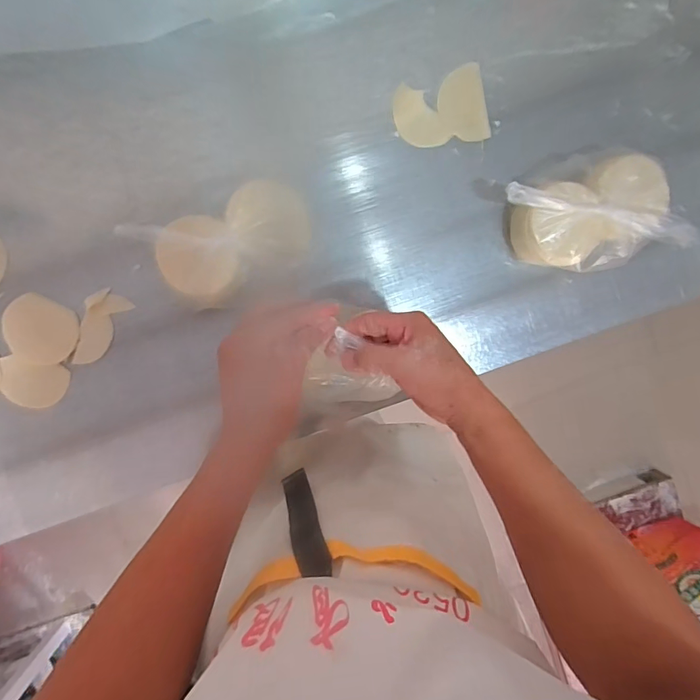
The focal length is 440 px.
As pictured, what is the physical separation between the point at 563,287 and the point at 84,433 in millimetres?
634

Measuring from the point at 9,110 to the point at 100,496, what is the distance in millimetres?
454

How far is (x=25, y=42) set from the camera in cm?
46.6

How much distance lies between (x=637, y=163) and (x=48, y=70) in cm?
66.3

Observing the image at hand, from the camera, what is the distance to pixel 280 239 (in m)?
0.493

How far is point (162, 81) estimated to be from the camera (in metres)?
0.501

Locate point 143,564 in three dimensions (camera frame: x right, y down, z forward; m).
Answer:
(-0.148, 0.154, 0.315)

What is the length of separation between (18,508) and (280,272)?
44.4 cm

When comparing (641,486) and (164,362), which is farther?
(641,486)

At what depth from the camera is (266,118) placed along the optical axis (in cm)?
52.0

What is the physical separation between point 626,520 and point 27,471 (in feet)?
5.740

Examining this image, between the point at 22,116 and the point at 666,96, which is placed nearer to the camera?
the point at 22,116

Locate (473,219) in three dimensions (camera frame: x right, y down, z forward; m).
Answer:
(0.155, -0.164, 0.552)

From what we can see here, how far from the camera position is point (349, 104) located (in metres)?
0.520

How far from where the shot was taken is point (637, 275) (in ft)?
1.875

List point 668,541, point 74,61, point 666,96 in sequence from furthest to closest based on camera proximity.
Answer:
point 668,541, point 666,96, point 74,61

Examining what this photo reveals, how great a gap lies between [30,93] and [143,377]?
0.333 meters

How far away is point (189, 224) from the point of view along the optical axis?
0.479 meters

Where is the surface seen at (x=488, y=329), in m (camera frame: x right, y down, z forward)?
(0.180, -0.026, 0.571)

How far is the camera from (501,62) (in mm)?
517

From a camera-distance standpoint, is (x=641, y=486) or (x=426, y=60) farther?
(x=641, y=486)

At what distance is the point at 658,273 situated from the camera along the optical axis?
1.870 ft

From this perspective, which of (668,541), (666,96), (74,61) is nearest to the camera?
(74,61)
